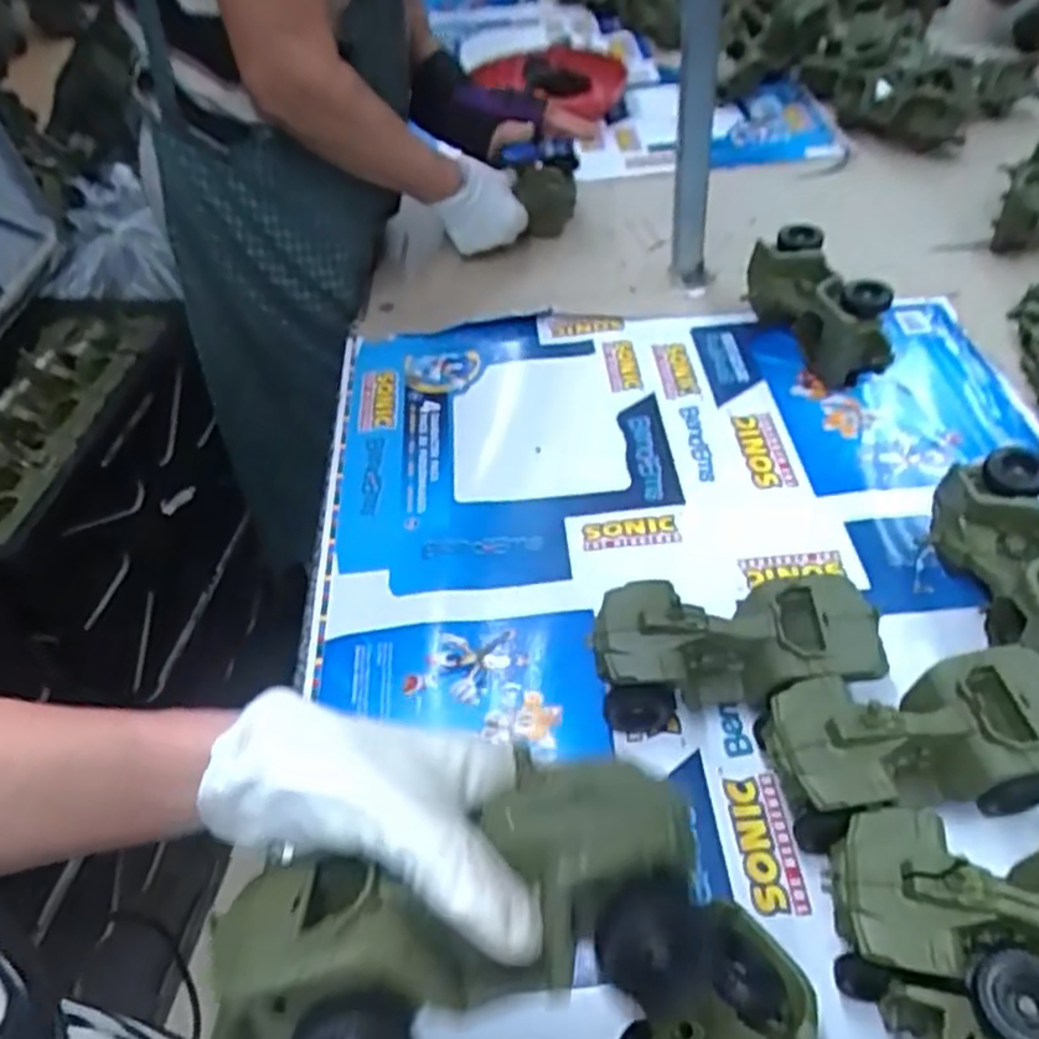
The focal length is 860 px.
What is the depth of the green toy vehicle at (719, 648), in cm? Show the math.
Edge pixels: (593, 650), (882, 641)
True size ~ 19.0 cm
Size in the image = sqrt((882 - 593)**2 + (650 - 641)**2) = 289 px
Depth = focal length * true size / size in the image = 860 * 19.0 / 289 = 56.5 cm
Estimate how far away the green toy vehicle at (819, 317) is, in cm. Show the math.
Edge pixels: (759, 240), (882, 370)
True size ~ 17.1 cm
Size in the image = sqrt((882 - 759)**2 + (370 - 240)**2) = 179 px
Depth = focal length * true size / size in the image = 860 * 17.1 / 179 = 82.2 cm
